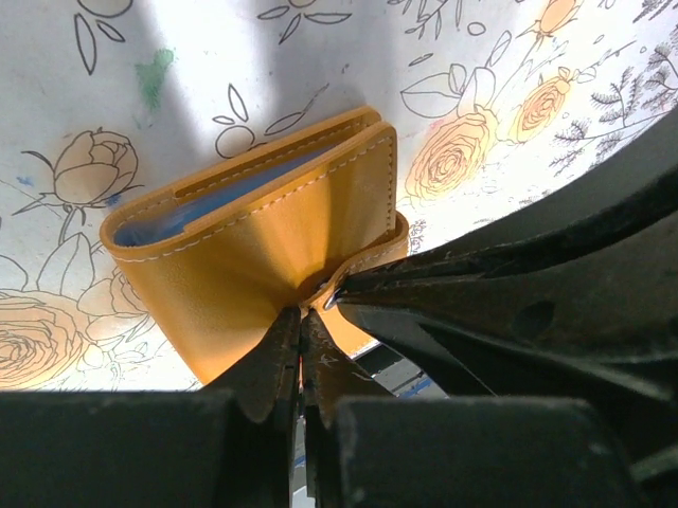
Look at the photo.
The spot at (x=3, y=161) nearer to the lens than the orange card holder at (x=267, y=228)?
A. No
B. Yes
B
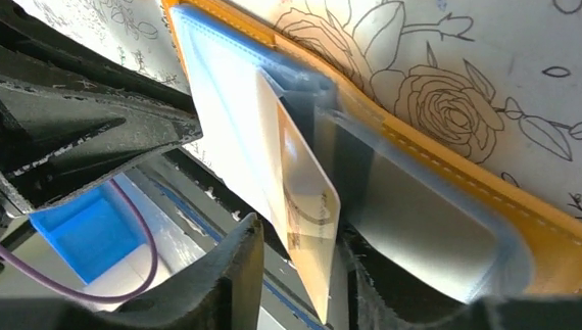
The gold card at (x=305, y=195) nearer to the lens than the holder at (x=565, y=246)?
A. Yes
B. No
B
